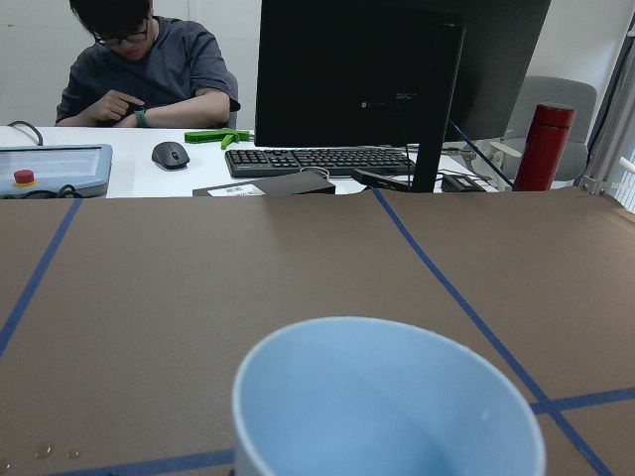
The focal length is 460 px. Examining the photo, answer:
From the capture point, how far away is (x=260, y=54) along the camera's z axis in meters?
0.644

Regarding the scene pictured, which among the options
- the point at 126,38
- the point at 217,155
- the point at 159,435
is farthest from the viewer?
the point at 126,38

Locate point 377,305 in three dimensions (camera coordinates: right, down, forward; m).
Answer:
(0.057, 0.066, 0.434)

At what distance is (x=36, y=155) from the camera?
2.917 ft

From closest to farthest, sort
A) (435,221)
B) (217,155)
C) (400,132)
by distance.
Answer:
(435,221) < (400,132) < (217,155)

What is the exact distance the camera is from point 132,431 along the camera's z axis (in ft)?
0.960

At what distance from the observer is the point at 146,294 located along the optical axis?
1.384ft

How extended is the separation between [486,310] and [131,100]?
1.190 m

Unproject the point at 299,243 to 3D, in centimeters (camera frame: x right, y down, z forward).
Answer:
(-2.1, 0.8, 52.7)

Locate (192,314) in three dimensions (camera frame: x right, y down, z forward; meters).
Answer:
(-0.109, 0.069, 0.400)

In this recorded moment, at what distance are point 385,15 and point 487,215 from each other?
0.330 m

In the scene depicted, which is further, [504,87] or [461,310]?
[504,87]

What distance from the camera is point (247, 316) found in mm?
405

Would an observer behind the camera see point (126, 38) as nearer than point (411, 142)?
No

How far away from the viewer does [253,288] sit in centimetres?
44.3

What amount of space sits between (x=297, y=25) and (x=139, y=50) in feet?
2.624

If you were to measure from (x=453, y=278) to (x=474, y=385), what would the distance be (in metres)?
0.335

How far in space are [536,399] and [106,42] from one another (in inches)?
50.26

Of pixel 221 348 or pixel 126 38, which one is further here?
pixel 126 38

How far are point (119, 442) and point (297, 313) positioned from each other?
17.6 cm

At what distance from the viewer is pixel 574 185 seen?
2.575ft

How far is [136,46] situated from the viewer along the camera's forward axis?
124.0 centimetres

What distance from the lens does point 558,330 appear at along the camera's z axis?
1.390 ft
